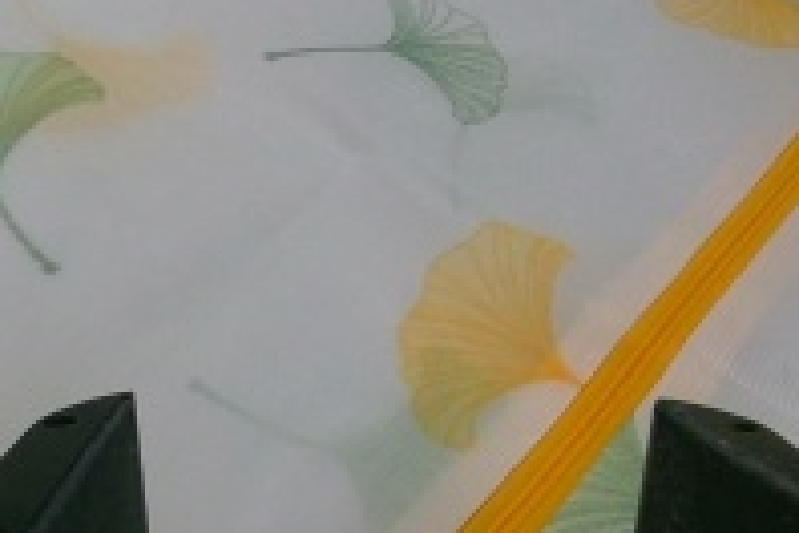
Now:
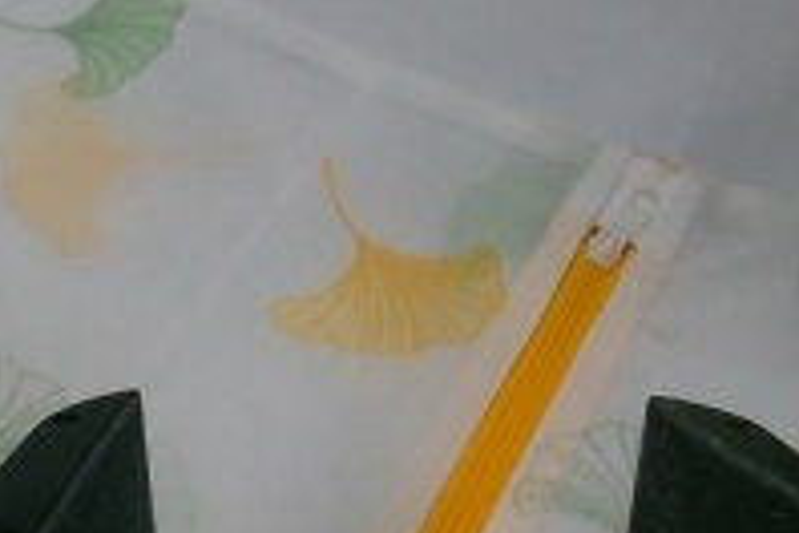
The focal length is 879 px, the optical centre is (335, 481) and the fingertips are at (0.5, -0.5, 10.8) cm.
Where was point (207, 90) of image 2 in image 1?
out of view
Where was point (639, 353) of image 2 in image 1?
out of view
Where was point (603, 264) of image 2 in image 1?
out of view
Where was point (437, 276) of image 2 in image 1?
[793, 12]
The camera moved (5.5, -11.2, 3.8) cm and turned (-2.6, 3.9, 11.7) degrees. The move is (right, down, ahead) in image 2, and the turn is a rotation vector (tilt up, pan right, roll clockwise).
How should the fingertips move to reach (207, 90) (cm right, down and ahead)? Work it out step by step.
Match in image 1: out of view, so can't triangulate
Depth by eye ≈ 22.3 cm
Right of the camera = (x − centre x) × depth ÷ focal length = (207 − 335) × 22.3 ÷ 879 = -3.2 cm
Down from the camera = (y − centre y) × depth ÷ focal length = (90 − 481) × 22.3 ÷ 879 = -9.9 cm
Offset = (right, down, depth) − fingertips = (-3.2, -9.9, 22.3) − (0.5, -0.5, 10.8) = (-3.7, -9.4, 11.5) cm
If I closed now, would that point be between the fingertips? no
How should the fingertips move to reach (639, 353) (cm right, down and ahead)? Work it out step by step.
Match in image 1: out of view, so can't triangulate
Depth by eye ≈ 19.2 cm
Right of the camera = (x − centre x) × depth ÷ focal length = (639 − 335) × 19.2 ÷ 879 = 6.6 cm
Down from the camera = (y − centre y) × depth ÷ focal length = (353 − 481) × 19.2 ÷ 879 = -2.8 cm
Offset = (right, down, depth) − fingertips = (6.6, -2.8, 19.2) − (0.5, -0.5, 10.8) = (6.1, -2.3, 8.4) cm
If I closed now, would that point be between the fingertips? no
